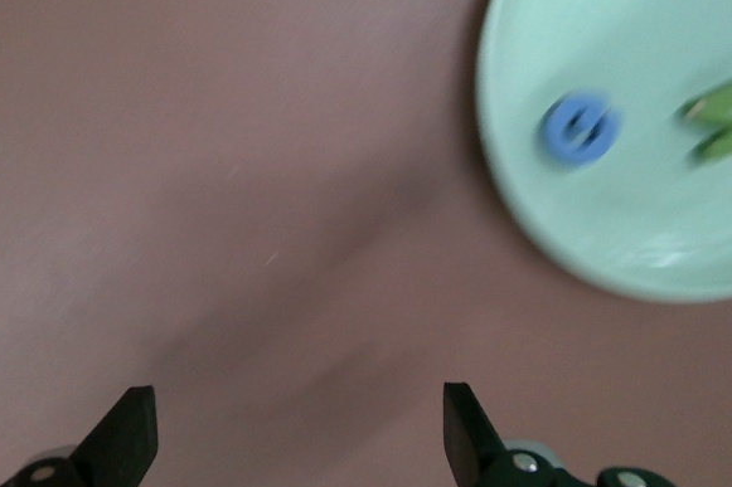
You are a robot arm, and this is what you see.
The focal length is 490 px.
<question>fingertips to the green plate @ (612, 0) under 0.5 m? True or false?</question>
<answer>true</answer>
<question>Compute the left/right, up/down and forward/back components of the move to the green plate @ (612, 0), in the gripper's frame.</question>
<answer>0.134 m to the right / 0.147 m up / 0.063 m forward</answer>
